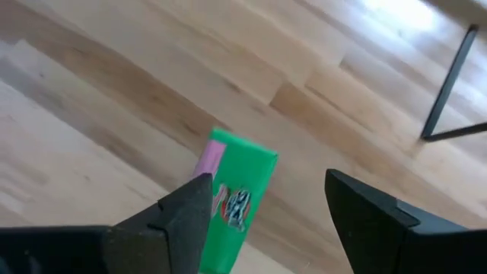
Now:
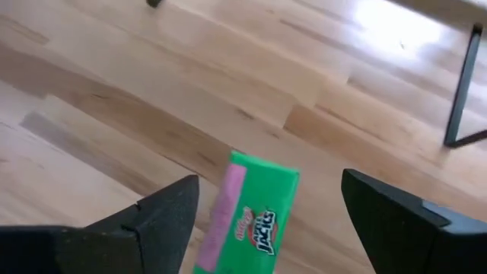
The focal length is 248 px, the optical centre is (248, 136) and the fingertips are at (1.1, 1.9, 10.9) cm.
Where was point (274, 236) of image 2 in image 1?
[246, 214]
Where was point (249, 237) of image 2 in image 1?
[222, 214]
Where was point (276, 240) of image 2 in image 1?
[248, 218]
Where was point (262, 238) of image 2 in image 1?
[234, 216]
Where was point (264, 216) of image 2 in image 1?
[239, 195]
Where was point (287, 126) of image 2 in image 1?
[273, 103]
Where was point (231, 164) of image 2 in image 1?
[212, 140]
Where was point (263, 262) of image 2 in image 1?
[232, 239]
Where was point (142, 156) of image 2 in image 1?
[122, 118]
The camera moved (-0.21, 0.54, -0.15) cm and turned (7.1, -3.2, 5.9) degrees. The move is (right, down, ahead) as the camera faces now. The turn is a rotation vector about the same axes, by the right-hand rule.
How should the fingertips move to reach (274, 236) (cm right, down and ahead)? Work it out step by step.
In image 1: (246, 214)
Lens distortion: small, but there's too little parallax to triangulate reliably
Estimated depth ≈ 12.5 cm
Right of the camera = (x - centre x) * depth / focal length = (274 - 248) * 12.5 / 248 = 1.3 cm
Down from the camera = (y - centre y) * depth / focal length = (236 - 136) * 12.5 / 248 = 5.0 cm
From the fingertips = (right, down, depth) - fingertips = (1.3, 5.0, 12.5) - (1.1, 1.9, 10.9) = (0.2, 3.1, 1.6) cm
Between the fingers? no
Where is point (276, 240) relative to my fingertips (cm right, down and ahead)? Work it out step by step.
In image 1: (248, 218)
Lens distortion: small
Corrected for the turn = (248, 218) rotated by (-7.1, 3.2, -5.9) degrees = (273, 253)
Parallax in y = 253 - 240 = 13 px
Pixels from centre = 253 - 136 = 117 px
Depth = (focal length * move down - pixels from centre * move ahead) / parallax = (248 * 0.54 - 117 * (-0.15)) / 13 = (133.92 - (-17.55)) / 13 = 151.47 / 13 = 11.7 cm
Right of the camera = (x - centre x) * depth / focal length = (276 - 248) * 11.7 / 248 = 1.3 cm
Down from the camera = (y - centre y) * depth / focal length = (240 - 136) * 11.7 / 248 = 4.9 cm
From the fingertips = (right, down, depth) - fingertips = (1.3, 4.9, 11.7) - (1.1, 1.9, 10.9) = (0.2, 3.0, 0.8) cm
Between the fingers? no
